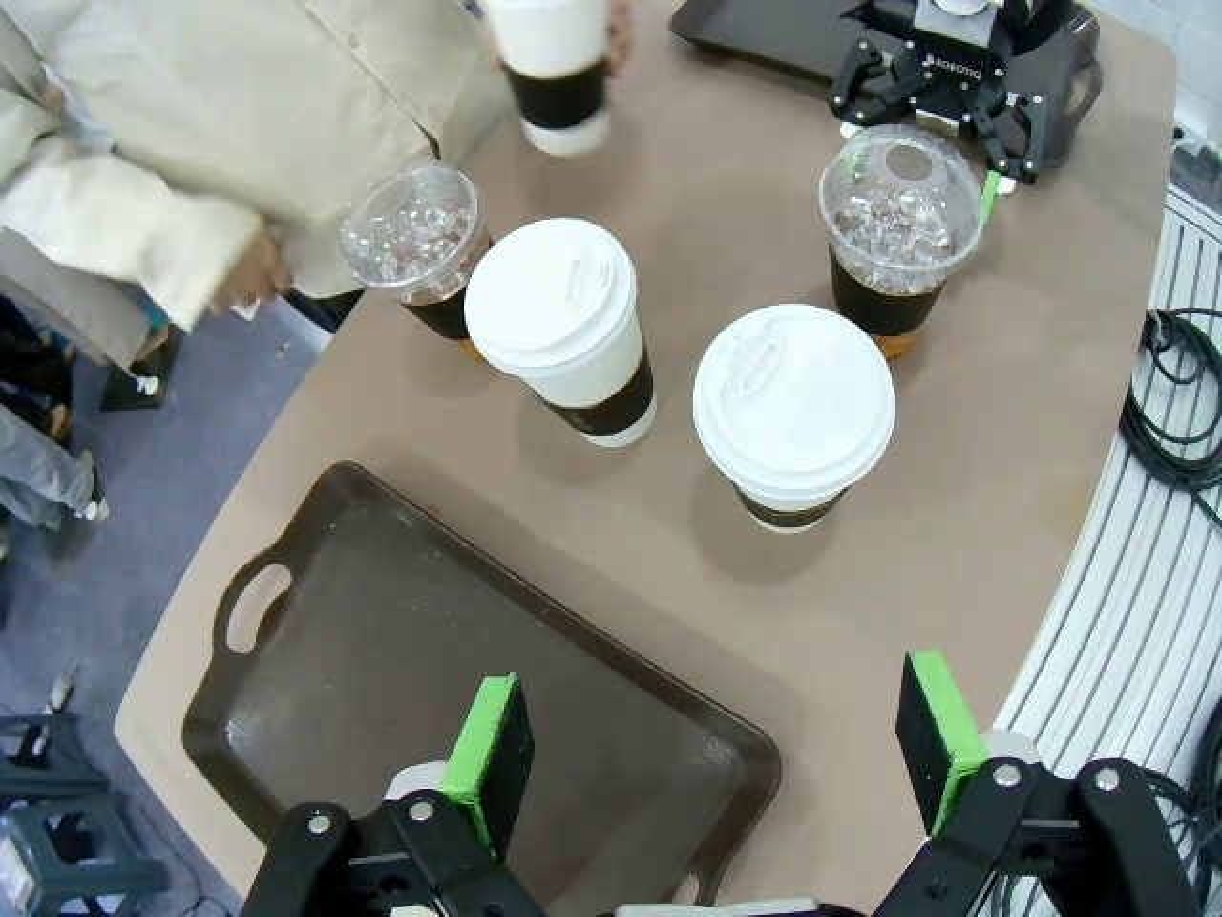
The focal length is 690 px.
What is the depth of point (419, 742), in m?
0.45
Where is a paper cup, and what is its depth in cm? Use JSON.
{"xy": [795, 392], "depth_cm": 29.0}
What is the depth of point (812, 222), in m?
0.50
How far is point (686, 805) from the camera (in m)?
0.40
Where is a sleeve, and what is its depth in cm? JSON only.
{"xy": [100, 214], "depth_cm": 44.1}
